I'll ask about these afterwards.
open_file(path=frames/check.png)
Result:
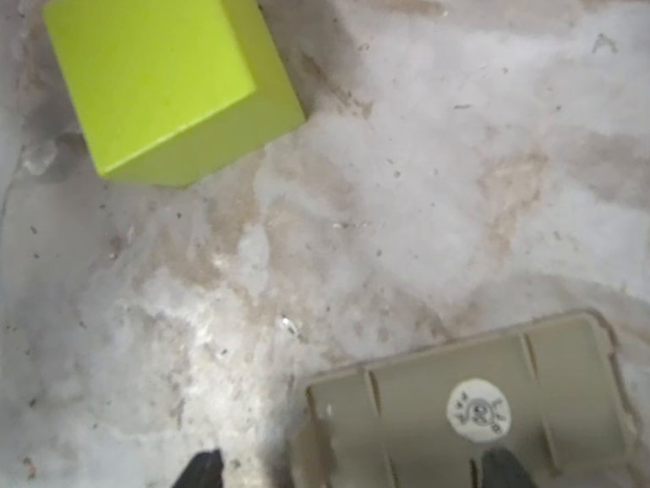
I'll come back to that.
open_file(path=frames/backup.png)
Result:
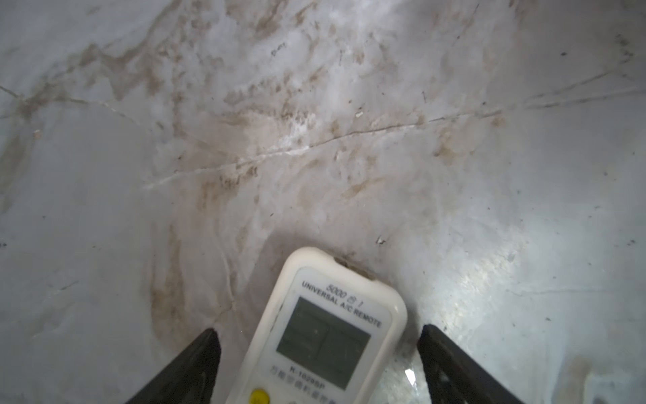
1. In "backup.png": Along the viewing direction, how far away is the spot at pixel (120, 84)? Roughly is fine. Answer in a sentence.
The distance from the camera to the spot at pixel (120, 84) comes out to 5 inches.
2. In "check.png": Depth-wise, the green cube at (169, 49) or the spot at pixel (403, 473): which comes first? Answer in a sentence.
Of the green cube at (169, 49) and the spot at pixel (403, 473), nearest the camera position is the green cube at (169, 49).
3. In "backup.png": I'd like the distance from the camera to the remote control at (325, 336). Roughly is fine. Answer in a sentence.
Along the camera's viewing axis, the remote control at (325, 336) is 3 inches out.
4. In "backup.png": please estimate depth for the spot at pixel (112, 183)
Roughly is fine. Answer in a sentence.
The spot at pixel (112, 183) is at a depth of 5 inches.
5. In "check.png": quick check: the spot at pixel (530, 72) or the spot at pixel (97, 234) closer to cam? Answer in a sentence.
Between the spot at pixel (97, 234) and the spot at pixel (530, 72), the nearer to the camera turns out to be the spot at pixel (530, 72).
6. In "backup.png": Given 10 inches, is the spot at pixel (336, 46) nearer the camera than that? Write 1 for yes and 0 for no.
1
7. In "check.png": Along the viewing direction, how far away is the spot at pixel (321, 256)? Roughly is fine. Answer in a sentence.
From where the picture was taken, the spot at pixel (321, 256) is about 5 inches away.
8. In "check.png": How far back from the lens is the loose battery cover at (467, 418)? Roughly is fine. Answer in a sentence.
The loose battery cover at (467, 418) lies at roughly 4 inches from the camera.
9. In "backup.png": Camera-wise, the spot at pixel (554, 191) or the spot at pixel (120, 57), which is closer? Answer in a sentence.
Comparing how far the spot at pixel (554, 191) and the spot at pixel (120, 57) are from the camera, the nearer is the spot at pixel (554, 191).
